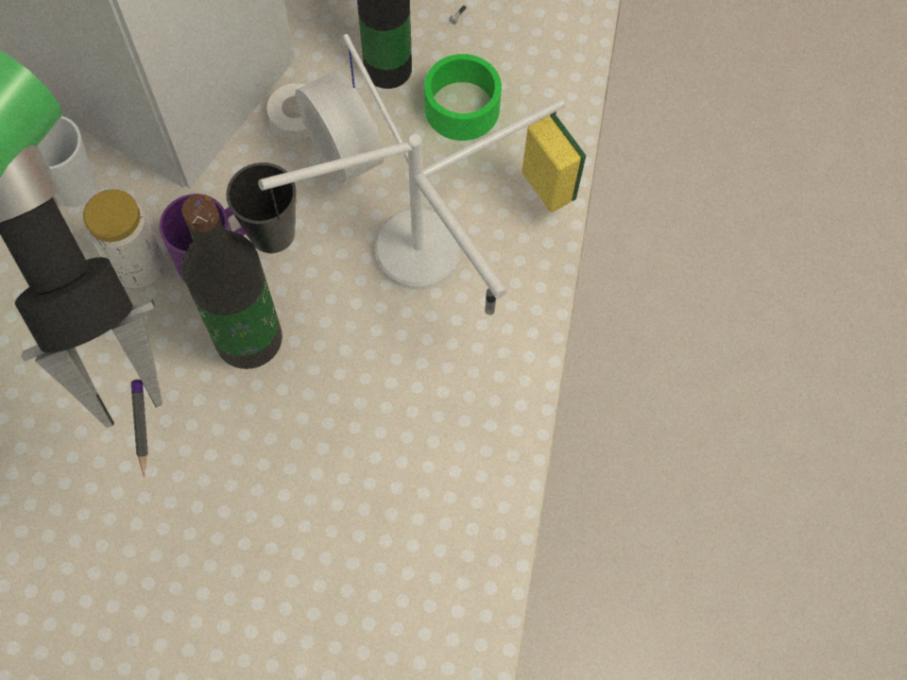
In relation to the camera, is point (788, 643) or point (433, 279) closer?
point (433, 279)

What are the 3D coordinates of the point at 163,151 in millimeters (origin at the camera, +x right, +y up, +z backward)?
(-326, 212, -1349)

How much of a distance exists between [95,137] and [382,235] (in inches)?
14.74

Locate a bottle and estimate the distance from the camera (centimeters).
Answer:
(229, 288), 115.0 centimeters

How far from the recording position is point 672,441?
7.058ft

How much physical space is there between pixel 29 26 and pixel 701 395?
1.359 meters

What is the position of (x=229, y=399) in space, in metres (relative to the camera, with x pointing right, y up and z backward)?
(-0.247, -0.066, -1.317)

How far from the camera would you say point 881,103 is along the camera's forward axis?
2429 millimetres

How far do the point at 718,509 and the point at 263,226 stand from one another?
121.8cm

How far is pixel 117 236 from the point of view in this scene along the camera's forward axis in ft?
4.102

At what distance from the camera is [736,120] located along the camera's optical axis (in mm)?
2409

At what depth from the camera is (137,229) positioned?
1.269 meters

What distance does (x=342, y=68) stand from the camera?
148.3cm

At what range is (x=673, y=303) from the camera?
7.396 ft

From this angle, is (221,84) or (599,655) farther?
(599,655)

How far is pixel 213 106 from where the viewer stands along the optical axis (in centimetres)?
136.3

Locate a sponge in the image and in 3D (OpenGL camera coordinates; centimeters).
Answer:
[553, 162], at (10.5, 18.6, -125.9)

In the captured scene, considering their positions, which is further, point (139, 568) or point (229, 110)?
point (229, 110)

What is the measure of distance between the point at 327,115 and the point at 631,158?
1.211 m
